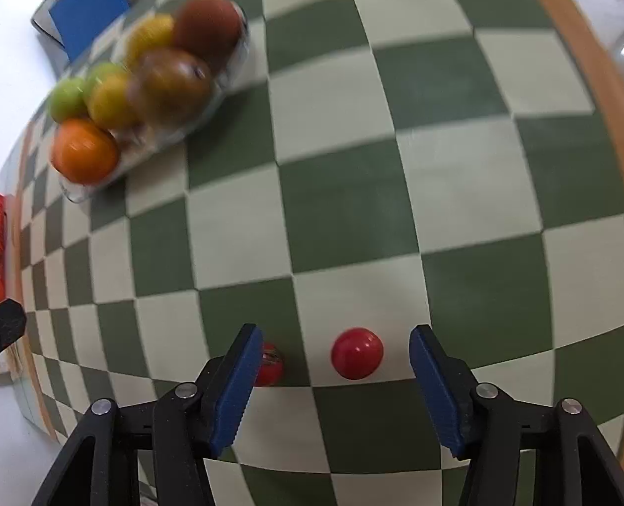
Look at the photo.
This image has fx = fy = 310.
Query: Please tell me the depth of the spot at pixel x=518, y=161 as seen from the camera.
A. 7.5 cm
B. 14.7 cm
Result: B
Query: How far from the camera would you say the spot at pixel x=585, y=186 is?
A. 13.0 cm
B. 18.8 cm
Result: A
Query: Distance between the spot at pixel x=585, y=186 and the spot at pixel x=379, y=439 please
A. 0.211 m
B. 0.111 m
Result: A
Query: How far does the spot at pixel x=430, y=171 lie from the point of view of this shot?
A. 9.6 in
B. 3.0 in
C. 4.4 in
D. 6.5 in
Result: D
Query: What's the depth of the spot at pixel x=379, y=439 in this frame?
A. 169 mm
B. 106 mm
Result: A
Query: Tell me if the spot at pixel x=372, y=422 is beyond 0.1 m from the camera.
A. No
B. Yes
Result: B
